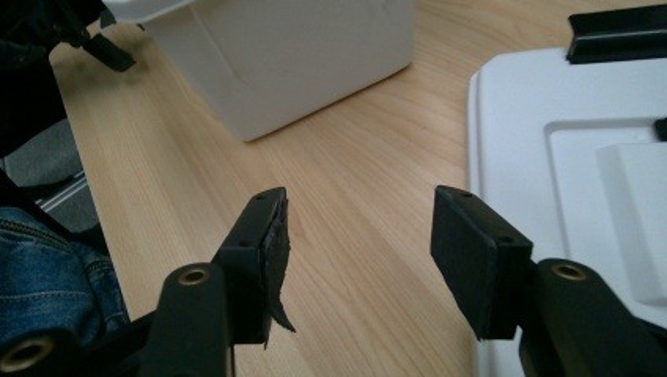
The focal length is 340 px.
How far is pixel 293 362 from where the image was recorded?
0.183 meters

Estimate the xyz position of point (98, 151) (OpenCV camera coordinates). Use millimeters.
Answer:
(-219, -34, 317)

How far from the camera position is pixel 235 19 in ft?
0.616

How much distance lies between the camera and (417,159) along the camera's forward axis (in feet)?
0.750

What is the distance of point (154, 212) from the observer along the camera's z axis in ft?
0.858

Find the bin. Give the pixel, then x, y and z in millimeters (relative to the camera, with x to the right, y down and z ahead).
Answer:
(299, 54), at (-22, -87, 221)

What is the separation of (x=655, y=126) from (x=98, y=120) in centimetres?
44.0

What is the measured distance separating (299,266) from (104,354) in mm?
152

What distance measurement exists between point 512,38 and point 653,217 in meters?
0.171

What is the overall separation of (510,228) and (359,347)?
0.131 m

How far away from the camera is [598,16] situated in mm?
202

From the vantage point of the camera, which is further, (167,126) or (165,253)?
(167,126)

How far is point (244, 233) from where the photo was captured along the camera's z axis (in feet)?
0.252

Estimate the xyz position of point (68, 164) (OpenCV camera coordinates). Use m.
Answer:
(-1.054, -0.096, 1.352)

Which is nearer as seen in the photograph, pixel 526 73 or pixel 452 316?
pixel 452 316

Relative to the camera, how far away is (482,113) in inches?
8.03

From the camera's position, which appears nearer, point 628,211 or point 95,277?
point 628,211

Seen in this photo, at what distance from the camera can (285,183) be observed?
0.245m

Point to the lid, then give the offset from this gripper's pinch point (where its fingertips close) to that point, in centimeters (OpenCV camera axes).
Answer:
(567, 157), offset (11.7, -2.3, 7.0)
